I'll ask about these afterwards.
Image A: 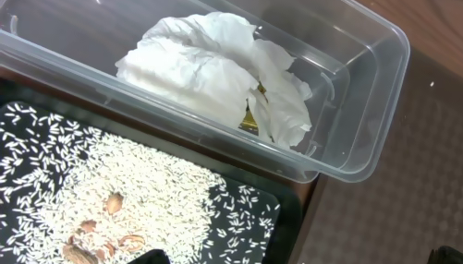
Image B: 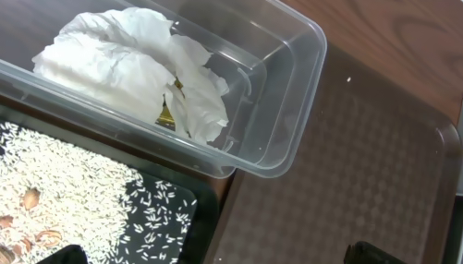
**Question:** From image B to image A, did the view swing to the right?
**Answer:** No.

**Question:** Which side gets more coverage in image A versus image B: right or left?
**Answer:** Left.

